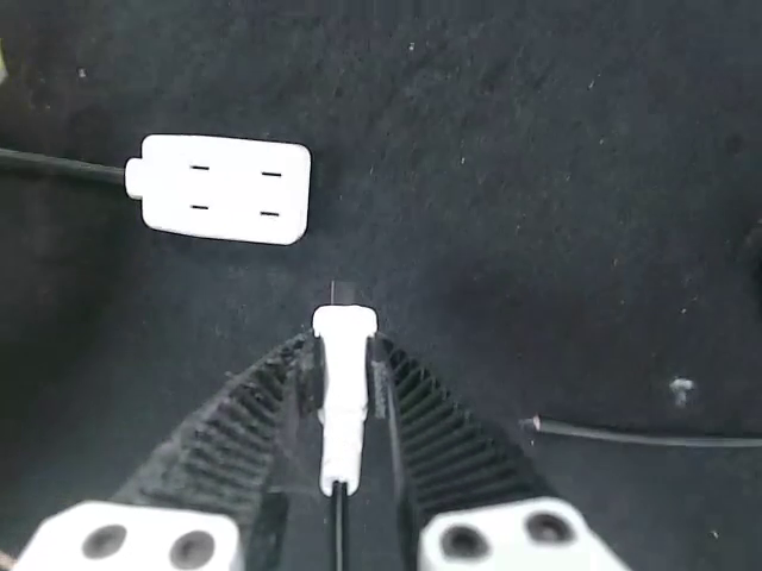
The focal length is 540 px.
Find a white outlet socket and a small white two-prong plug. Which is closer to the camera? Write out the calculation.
White outlet socket: pixel (224, 189), depth: about 16.0 cm
Small white two-prong plug: pixel (343, 386), depth: about 12.6 cm
Comparison: 12.6 < 16.0
Closer to the camera: small white two-prong plug
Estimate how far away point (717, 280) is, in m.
0.189
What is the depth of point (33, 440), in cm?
19.9
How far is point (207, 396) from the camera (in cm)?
19.6
